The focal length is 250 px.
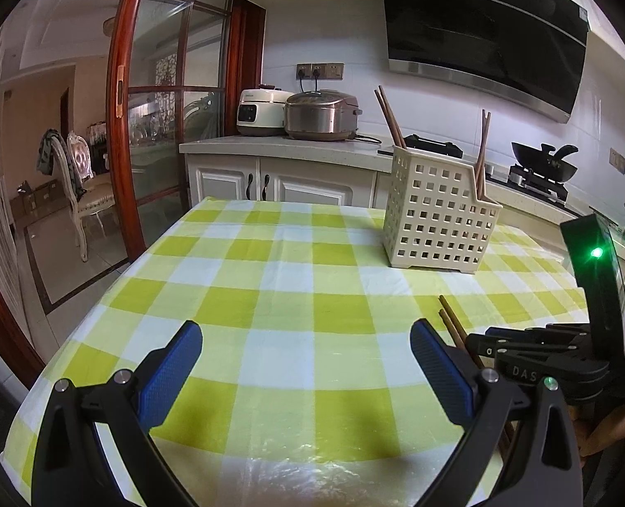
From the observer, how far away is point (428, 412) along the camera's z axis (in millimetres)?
146

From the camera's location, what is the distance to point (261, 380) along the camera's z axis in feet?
0.56

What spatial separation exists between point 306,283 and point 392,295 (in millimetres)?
97

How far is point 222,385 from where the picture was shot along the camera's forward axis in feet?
0.53

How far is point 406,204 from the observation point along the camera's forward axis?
0.27 metres

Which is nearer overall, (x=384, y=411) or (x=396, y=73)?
(x=384, y=411)

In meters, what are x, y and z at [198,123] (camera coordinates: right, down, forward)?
(-0.593, -0.681, 1.109)

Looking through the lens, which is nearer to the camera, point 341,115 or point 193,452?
point 193,452

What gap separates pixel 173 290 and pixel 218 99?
4.425 ft

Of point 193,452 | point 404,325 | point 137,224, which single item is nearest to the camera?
point 193,452

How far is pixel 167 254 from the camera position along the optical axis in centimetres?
31.0

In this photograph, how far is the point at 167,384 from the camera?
0.245 feet

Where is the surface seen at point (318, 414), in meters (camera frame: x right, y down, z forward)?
(0.005, 0.110, 0.149)

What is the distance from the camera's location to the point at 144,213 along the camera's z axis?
959mm

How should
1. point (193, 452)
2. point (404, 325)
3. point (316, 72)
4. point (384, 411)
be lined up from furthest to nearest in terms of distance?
point (316, 72)
point (404, 325)
point (384, 411)
point (193, 452)

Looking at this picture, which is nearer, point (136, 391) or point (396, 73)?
point (136, 391)

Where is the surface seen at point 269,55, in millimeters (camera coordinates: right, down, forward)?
(-237, -1120, 1103)

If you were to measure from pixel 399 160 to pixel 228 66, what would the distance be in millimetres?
1318

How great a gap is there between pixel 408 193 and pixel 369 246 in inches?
4.66

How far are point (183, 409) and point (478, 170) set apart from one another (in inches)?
16.92

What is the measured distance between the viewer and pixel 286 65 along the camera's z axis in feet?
3.61

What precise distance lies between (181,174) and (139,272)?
3.423 ft

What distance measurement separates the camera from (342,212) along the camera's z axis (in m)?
0.48
